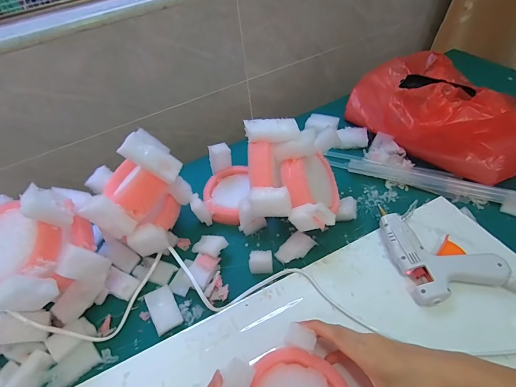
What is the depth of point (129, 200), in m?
0.36
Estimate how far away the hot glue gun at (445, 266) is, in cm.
39.9
